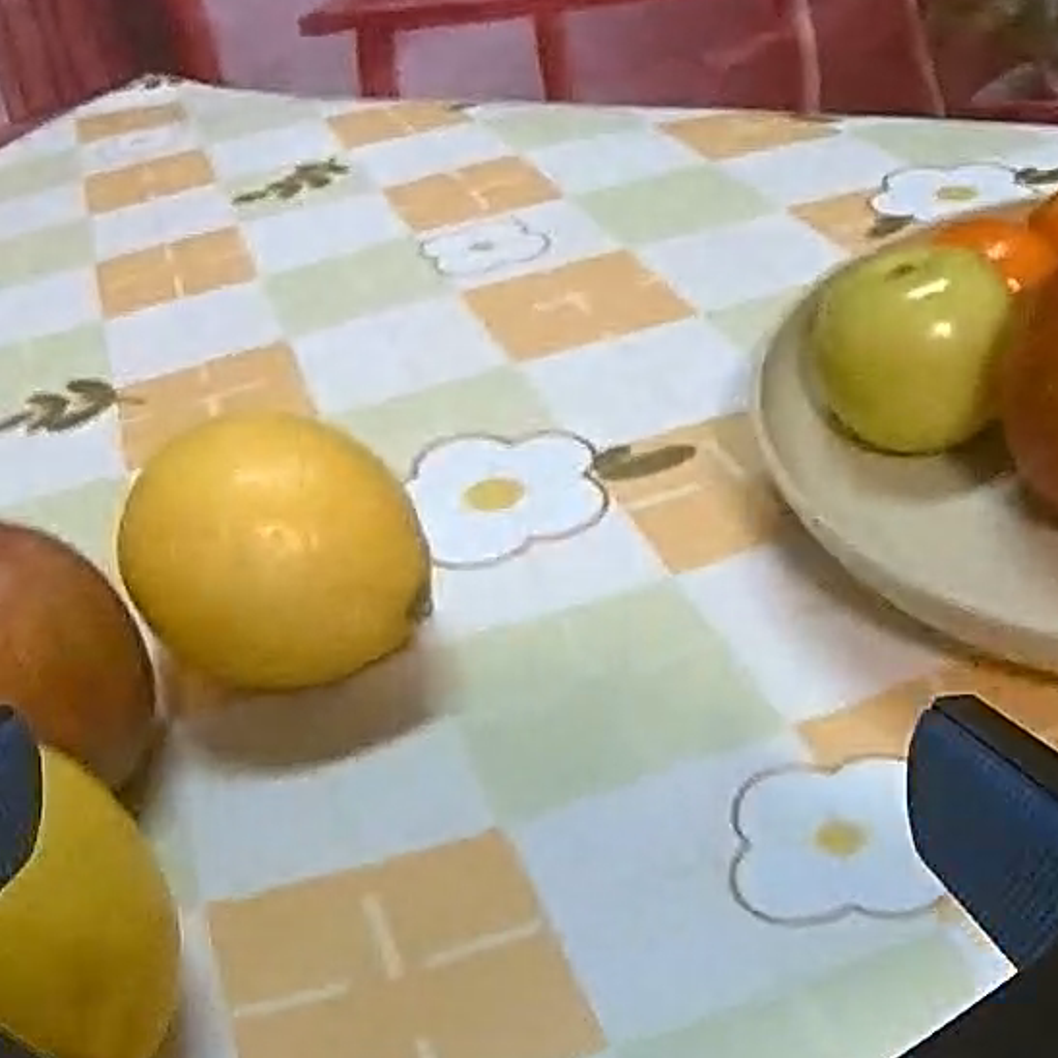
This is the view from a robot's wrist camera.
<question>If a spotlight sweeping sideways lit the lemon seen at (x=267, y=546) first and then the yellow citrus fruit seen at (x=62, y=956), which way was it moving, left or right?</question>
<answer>left</answer>
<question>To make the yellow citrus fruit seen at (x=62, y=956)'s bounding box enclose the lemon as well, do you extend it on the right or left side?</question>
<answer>right</answer>
